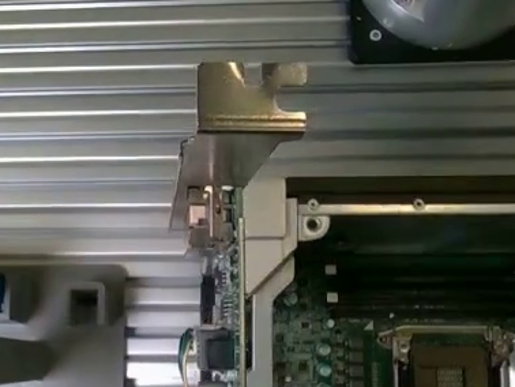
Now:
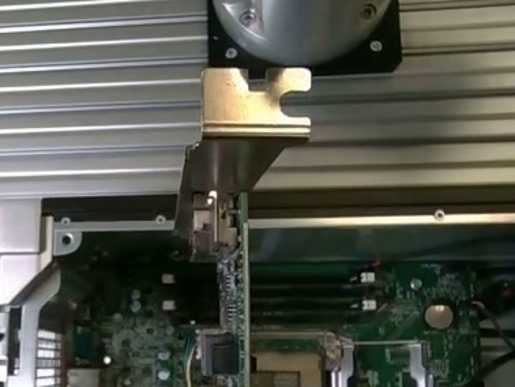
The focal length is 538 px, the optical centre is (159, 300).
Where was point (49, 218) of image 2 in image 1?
[293, 201]
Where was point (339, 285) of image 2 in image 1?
[502, 278]
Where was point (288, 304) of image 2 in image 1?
[450, 297]
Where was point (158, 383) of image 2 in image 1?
[317, 379]
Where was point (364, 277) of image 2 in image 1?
out of view
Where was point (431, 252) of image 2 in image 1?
out of view
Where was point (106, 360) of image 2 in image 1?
hidden
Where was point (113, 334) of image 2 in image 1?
hidden
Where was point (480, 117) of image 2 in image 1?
out of view
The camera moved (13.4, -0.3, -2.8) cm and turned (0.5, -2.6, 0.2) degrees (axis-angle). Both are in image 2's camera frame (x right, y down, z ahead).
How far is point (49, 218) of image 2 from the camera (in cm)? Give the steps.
In image 1: (293, 201)
Lens distortion: small
With the camera's turn undone = (293, 201) rotated by (-0.5, 2.6, -0.2) degrees = (319, 204)
Shift in x = 319 - 49 = 270 px
Pixels from centre = 319 - 159 = 160 px
Depth = (focal length * move right - pixels from centre * move ahead) / shift = (538 * 13.4 - 160 * (-2.8)) / 270 = (7209.2 - (-448)) / 270 = 7657.2 / 270 = 28.4 cm
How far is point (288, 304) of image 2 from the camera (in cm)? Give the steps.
In image 1: (450, 297)
Lens distortion: small
With the camera's turn undone = (450, 297) rotated by (-0.5, 2.6, -0.2) degrees = (482, 301)
Shift in x = 482 - 288 = 194 px
Pixels from centre = 482 - 159 = 323 px
Depth = (focal length * move right - pixels from centre * move ahead) / shift = (538 * 13.4 - 323 * (-2.8)) / 194 = (7209.2 - (-904.4)) / 194 = 8113.6 / 194 = 41.8 cm
